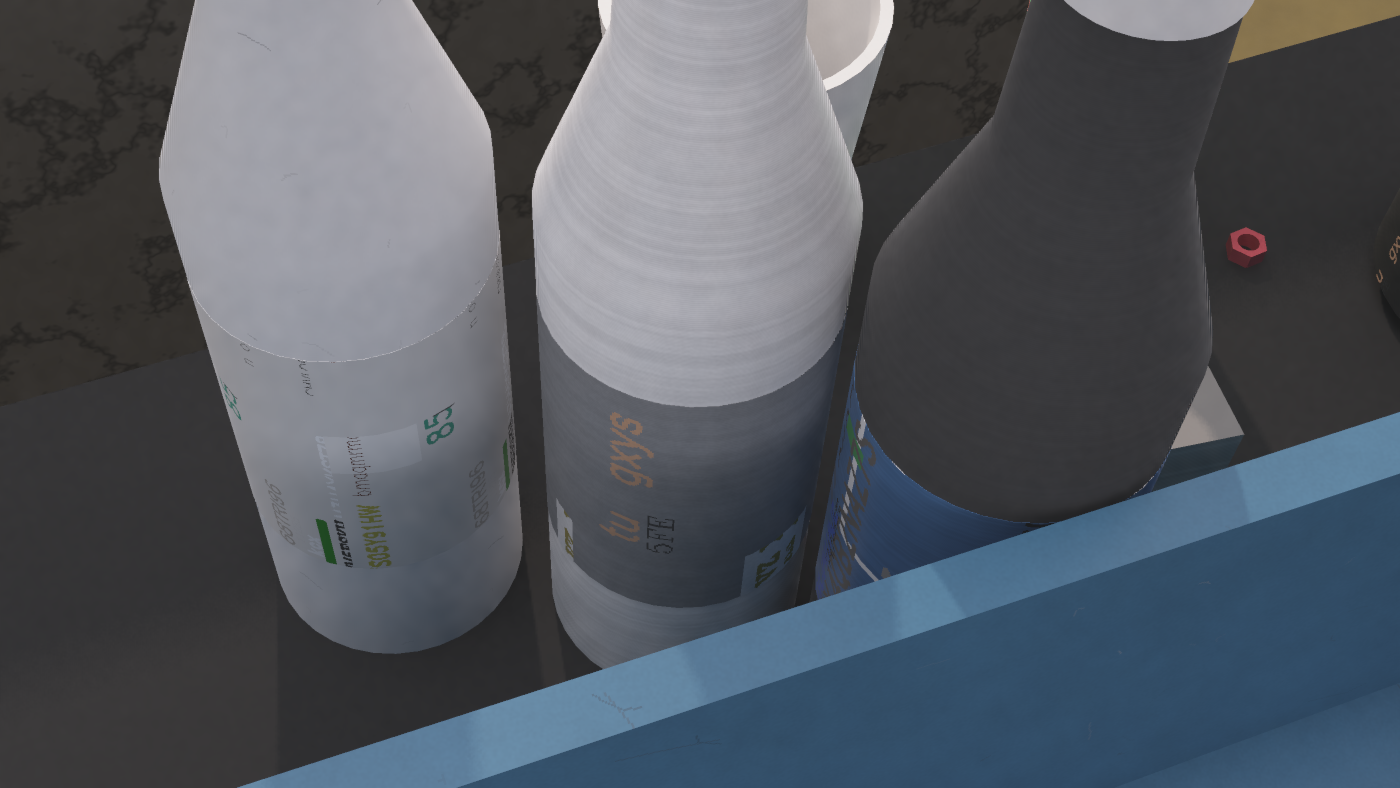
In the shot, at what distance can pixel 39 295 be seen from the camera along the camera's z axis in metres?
0.79

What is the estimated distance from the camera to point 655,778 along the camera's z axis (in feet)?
0.97

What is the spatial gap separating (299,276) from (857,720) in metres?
0.12

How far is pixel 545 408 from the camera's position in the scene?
13.99 inches

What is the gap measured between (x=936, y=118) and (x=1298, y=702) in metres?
0.59

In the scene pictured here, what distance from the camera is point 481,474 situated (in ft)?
1.23

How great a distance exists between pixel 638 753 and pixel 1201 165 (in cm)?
31.0

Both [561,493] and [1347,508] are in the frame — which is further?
[561,493]

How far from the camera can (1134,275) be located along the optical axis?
27.1 centimetres

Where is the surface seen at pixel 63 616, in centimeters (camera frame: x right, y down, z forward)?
(-15.1, 5.3, 41.6)

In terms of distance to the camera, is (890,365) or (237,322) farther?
(237,322)

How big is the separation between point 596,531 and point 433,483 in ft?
0.12

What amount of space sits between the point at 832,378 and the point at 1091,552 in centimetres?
6.8

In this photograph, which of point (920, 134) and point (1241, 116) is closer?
point (1241, 116)

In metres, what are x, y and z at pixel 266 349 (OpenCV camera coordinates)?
(-0.079, -0.008, 0.321)

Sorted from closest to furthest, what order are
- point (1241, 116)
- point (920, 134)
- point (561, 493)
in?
point (561, 493) < point (1241, 116) < point (920, 134)

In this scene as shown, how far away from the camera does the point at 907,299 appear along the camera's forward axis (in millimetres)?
293

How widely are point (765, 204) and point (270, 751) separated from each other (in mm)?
191

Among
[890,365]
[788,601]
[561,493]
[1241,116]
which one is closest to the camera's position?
[890,365]

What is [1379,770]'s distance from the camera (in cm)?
40.4

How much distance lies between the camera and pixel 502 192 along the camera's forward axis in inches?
33.70

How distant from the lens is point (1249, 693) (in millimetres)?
380

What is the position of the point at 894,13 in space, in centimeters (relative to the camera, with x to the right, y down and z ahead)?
(9.6, -18.8, 86.5)
